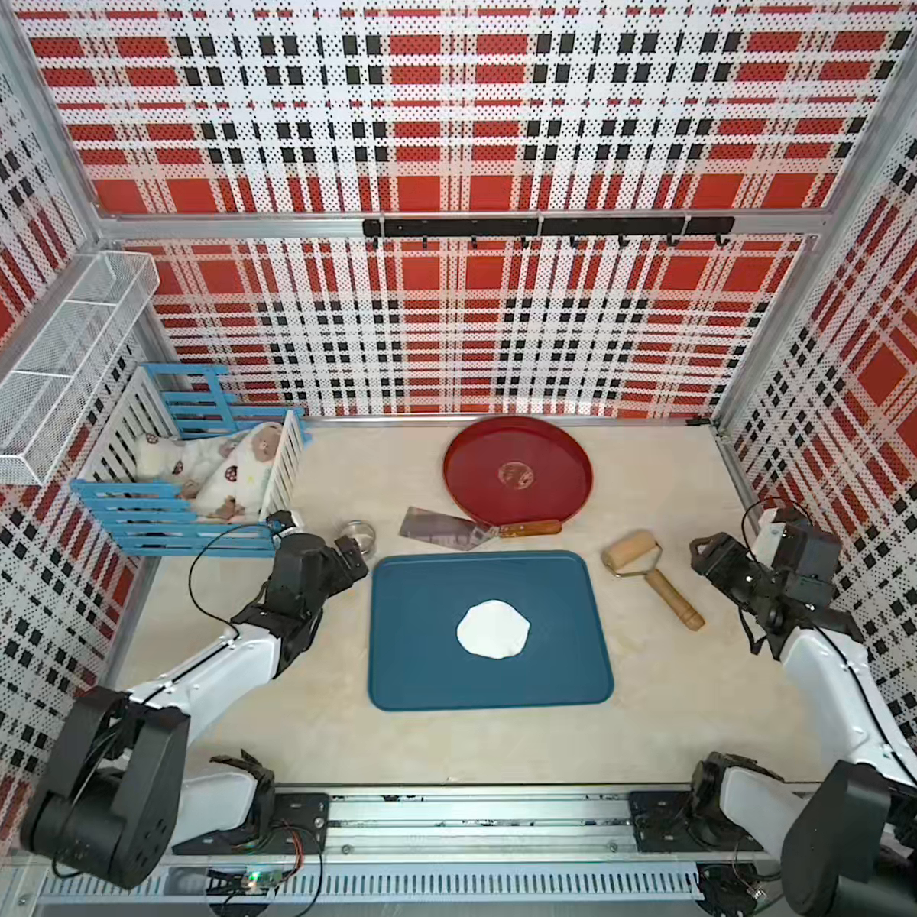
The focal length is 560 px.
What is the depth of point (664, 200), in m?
0.910
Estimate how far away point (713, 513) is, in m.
1.077
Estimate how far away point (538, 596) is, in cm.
96.0
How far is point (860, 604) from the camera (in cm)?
88.7
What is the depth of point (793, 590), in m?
0.640
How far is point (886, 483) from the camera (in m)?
0.830
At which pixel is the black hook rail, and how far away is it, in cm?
(669, 228), 90.5 cm
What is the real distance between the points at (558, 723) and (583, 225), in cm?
78.3
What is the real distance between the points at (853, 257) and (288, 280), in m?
0.948
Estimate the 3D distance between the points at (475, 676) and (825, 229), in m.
0.921
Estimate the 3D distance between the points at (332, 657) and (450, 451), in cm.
47.6
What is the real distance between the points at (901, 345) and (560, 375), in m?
0.579
